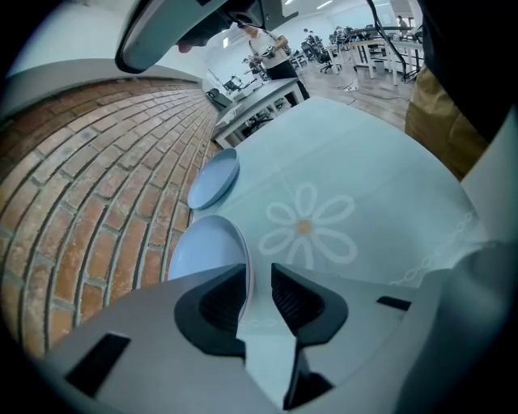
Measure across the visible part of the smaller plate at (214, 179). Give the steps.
Real size ≈ 25.1 cm
Edges: (188, 205), (237, 156)
Size in pixels = √((237 - 188)² + (205 - 156)²) = 69 px
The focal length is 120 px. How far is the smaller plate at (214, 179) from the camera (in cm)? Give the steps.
Depth = focal length × real size / size in pixels = 120 × 25.1 / 69 = 43.7 cm
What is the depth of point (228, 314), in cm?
6.4
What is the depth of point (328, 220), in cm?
17.9
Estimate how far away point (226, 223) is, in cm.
25.2
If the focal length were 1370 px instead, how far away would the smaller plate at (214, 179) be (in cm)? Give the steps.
Depth = focal length × real size / size in pixels = 1370 × 25.1 / 69 = 498.4 cm
